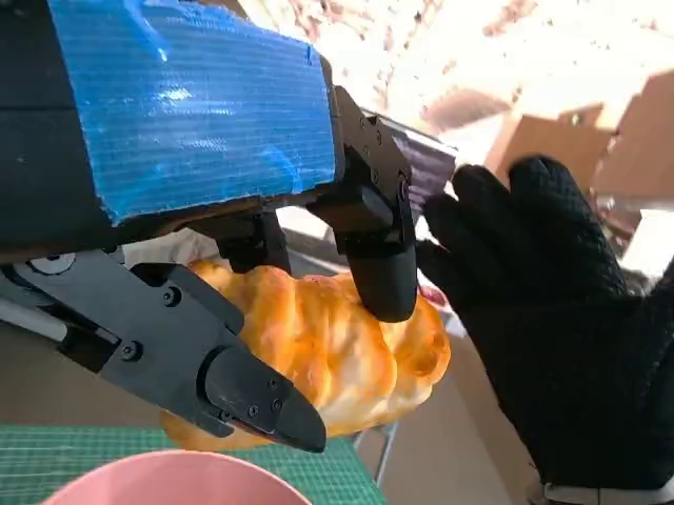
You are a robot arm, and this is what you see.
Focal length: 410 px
So how far is point (450, 430) from point (589, 164)?
Options: 4.2 m | 2.4 m
Answer: 2.4 m
Give the depth of point (660, 229) relative to the camera.
Options: 2.5 m | 1.2 m | 0.6 m
Answer: 2.5 m
Along the viewing direction, how far away is point (99, 457)?
Options: 1.2 m | 0.7 m | 0.4 m
Answer: 0.4 m
Give me the range from the camera to point (448, 83).
Options: 2.7 m | 5.0 m
Answer: 5.0 m
